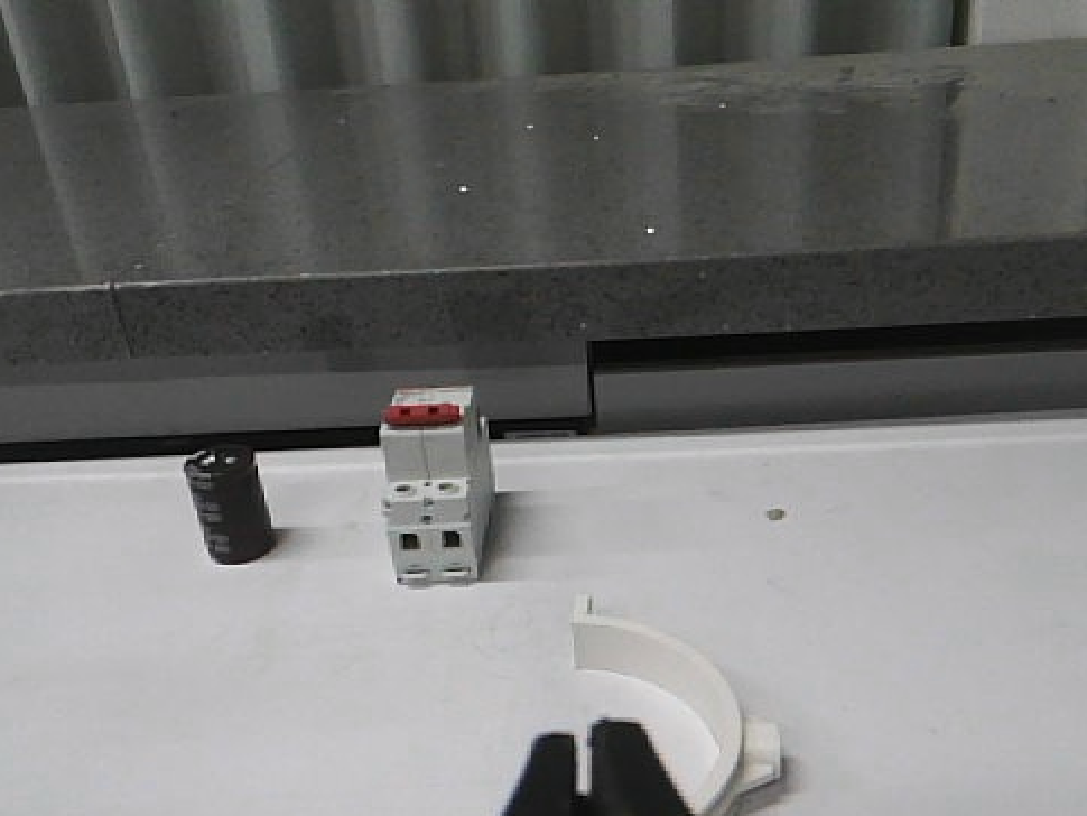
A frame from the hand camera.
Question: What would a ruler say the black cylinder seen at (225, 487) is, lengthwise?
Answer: Roughly 52 millimeters.

